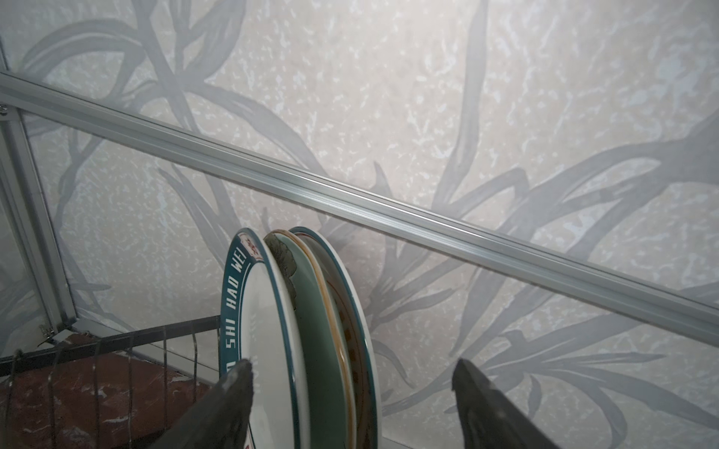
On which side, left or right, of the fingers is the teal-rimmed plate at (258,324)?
left
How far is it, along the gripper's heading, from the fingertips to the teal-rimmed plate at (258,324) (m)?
Roughly 0.114 m.
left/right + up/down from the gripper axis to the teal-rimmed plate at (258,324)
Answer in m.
0.090 m left, 0.099 m down.
